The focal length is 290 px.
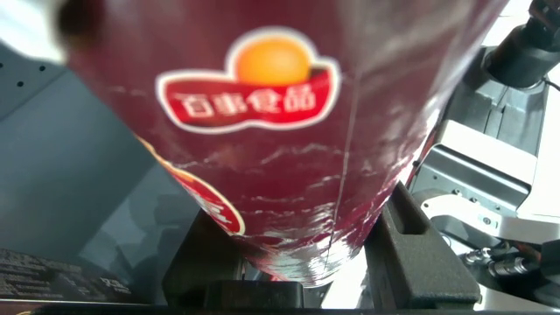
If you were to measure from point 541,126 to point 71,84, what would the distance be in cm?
61.7

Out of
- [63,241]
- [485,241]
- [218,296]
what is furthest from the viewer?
[485,241]

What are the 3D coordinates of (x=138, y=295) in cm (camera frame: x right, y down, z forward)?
(-10.3, 9.8, 21.2)

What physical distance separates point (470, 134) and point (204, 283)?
1.516 ft

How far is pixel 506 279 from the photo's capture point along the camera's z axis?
0.338 metres

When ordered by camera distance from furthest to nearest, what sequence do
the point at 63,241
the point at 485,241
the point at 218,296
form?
the point at 485,241
the point at 63,241
the point at 218,296

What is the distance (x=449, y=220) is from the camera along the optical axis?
0.380m

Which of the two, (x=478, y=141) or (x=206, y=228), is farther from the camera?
(x=478, y=141)

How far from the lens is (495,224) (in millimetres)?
369

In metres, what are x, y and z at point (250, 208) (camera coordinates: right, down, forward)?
(-0.005, 0.009, 0.054)

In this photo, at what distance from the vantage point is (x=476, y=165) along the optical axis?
40.0cm

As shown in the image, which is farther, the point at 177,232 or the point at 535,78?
the point at 535,78

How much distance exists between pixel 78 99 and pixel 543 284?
517mm

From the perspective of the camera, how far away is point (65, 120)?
0.284 meters

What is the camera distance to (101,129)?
11.09 inches

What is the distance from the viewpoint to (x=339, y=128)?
1.59 inches

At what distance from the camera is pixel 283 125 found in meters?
0.039

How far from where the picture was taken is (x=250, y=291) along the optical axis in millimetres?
66

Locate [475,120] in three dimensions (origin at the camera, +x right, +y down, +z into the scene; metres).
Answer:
(0.294, -0.061, 0.434)

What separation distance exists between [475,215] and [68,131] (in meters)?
0.479

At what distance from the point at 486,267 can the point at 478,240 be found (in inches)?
1.28

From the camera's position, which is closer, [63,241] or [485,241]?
[63,241]

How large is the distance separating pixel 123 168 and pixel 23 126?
11.3 centimetres
